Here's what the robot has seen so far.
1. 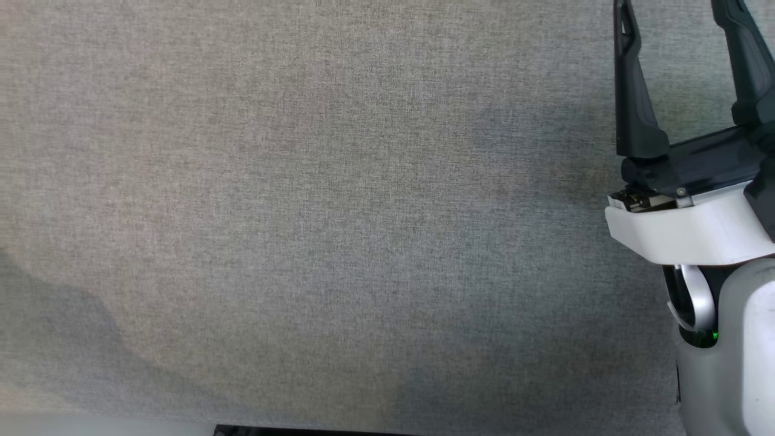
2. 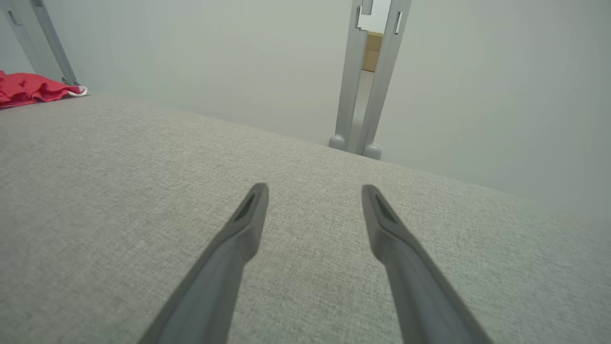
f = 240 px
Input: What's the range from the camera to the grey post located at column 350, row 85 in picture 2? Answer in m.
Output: 0.506m
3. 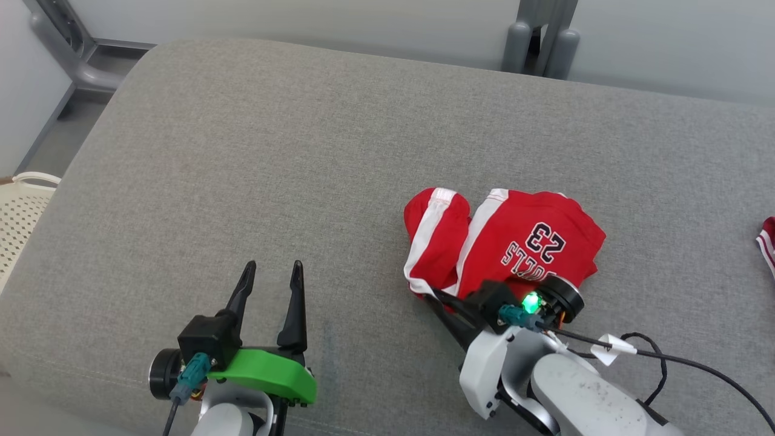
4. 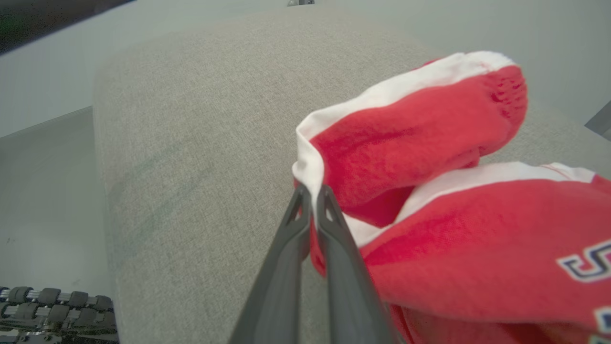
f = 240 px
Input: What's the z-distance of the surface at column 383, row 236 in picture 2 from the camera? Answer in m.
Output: 0.082m
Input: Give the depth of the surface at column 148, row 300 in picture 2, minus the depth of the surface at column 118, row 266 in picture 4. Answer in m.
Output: -0.051m
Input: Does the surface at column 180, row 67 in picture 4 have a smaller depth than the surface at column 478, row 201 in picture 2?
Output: no
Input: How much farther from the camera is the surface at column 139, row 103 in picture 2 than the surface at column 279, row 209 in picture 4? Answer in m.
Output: 0.183m
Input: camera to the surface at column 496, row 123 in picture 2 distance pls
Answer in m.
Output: 0.439m
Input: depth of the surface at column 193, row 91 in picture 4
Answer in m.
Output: 0.271m
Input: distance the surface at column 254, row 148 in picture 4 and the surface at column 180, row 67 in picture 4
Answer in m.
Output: 0.196m
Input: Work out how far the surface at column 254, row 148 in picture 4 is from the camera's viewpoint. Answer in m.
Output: 0.211m
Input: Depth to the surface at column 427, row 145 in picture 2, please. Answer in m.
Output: 0.508m
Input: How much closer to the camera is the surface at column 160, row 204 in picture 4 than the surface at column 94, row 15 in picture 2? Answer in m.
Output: 0.439m
